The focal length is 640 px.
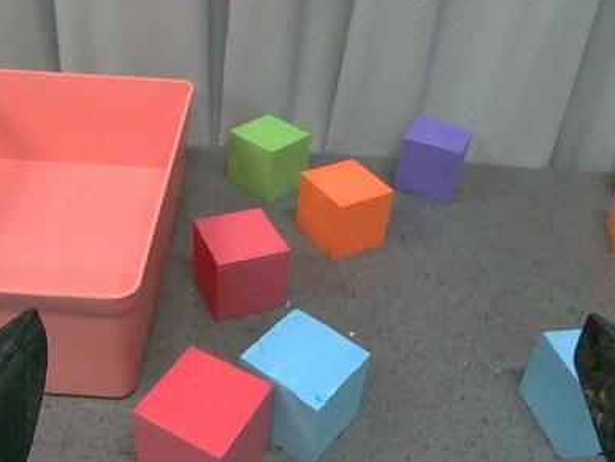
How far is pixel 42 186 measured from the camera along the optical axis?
623 mm

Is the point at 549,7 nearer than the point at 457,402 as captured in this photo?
No

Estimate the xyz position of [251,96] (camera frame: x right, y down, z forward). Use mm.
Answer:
(-63, -150, 700)

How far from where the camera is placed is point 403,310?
21.13 inches

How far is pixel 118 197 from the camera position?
2.041 ft

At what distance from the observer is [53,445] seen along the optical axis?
38.7cm

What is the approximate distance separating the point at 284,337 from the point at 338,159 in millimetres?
367

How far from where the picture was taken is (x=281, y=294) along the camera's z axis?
0.51 meters

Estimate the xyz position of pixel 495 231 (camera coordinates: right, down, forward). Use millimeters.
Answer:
(186, 0, 651)

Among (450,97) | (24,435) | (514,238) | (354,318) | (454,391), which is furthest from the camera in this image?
(450,97)

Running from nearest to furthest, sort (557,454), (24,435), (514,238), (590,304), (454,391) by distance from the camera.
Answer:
(24,435) < (557,454) < (454,391) < (590,304) < (514,238)

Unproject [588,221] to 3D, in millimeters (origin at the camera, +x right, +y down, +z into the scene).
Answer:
(291, -10, 685)

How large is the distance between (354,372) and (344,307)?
0.459 feet

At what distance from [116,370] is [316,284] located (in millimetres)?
203

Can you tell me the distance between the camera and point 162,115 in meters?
0.65

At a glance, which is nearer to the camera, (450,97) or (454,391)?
(454,391)

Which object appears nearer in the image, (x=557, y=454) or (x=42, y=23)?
(x=557, y=454)

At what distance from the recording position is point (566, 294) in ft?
1.90

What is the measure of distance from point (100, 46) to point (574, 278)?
532mm

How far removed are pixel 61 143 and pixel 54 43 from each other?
121mm

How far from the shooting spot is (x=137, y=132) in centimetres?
65.4

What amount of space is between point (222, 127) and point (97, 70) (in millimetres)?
154

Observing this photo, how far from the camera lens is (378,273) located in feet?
1.88
